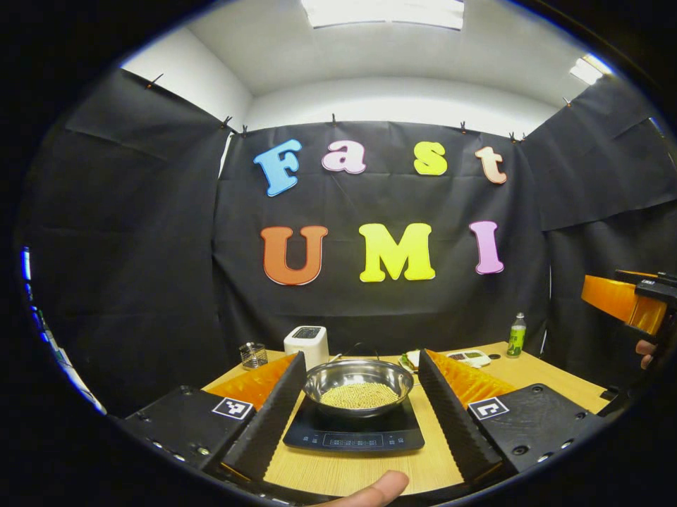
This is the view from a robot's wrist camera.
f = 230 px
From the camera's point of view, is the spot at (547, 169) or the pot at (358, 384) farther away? spot at (547, 169)
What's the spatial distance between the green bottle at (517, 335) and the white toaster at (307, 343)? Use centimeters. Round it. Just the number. 74
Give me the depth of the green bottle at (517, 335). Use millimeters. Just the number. 568
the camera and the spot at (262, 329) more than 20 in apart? yes
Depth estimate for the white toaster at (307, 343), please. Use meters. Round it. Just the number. 0.66
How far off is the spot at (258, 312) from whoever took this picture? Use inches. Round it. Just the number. 39
